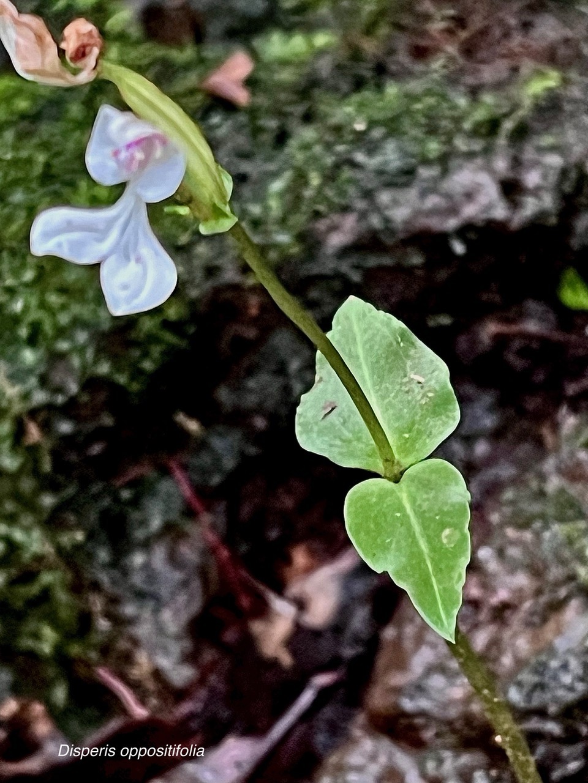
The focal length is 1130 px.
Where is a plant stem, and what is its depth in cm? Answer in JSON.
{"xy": [318, 343], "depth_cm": 10.2}
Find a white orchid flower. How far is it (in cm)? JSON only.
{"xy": [123, 220], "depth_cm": 10.0}
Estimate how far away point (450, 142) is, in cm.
15.0
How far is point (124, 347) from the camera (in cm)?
14.8
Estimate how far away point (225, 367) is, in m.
0.149
